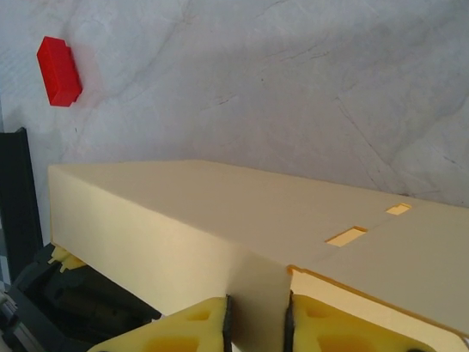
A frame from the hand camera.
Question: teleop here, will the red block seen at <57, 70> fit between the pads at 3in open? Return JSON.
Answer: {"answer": true}

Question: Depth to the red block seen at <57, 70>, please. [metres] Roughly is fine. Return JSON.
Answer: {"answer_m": 0.34}

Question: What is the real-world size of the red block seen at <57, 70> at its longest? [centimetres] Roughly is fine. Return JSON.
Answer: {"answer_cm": 7}

